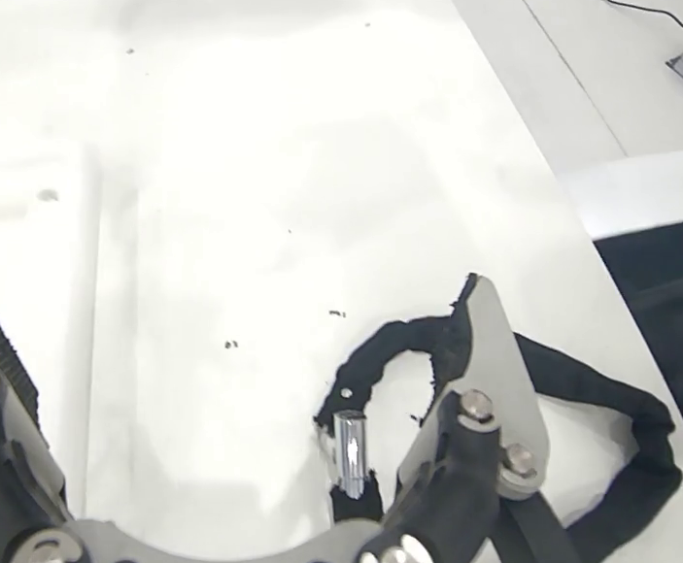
<question>How much farther into the scene does the lock @ 648,460 lie than the silver cylinder @ 349,452, in mm? Roughly is fine. Just the number.</question>
<answer>42</answer>
<question>Quick one: pixel 482,488 or pixel 601,447, which is farther out from the camera?</question>
<answer>pixel 601,447</answer>
<question>how far away is pixel 425,156 from the camera in this shot
In mm, please. Roughly is fine. Just the number.</question>
<answer>429</answer>
<question>Which is closer to where the photo was taken from, pixel 653,281 or pixel 107,243?</question>
<answer>pixel 107,243</answer>
<question>What's the z-distance of pixel 3,274 from the camera, in mm? Roughly is fine. Just the number.</question>
<answer>295</answer>
<question>For this image, determine the depth of pixel 652,416. In mm, please. Roughly is fine. Just the number.</question>
<answer>326</answer>
<question>For the log: distance between pixel 601,447 and the silver cylinder @ 349,452, in mm? Roughly is fine. Just the number.</question>
<answer>170</answer>
